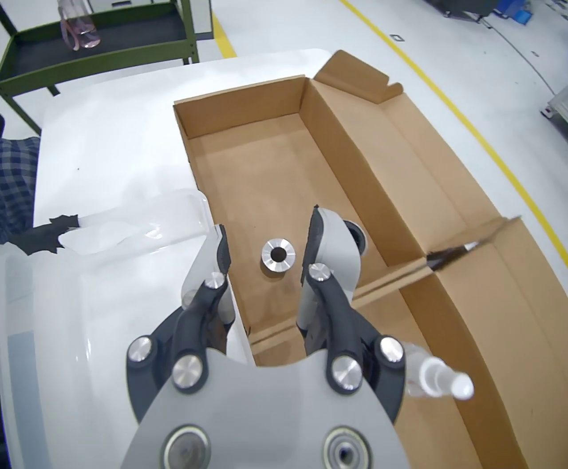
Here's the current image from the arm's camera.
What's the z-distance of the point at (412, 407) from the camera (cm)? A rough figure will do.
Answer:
Depth: 23 centimeters.
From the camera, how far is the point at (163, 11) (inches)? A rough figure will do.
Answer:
Depth: 32 inches.
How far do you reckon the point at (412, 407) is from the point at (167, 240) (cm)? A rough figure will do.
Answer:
Straight line: 36 centimeters.
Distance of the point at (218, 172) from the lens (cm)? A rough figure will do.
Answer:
Its depth is about 33 centimeters.
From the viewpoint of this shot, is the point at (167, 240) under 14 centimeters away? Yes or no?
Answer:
No
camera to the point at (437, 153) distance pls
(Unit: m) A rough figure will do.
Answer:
About 0.39 meters from the camera.
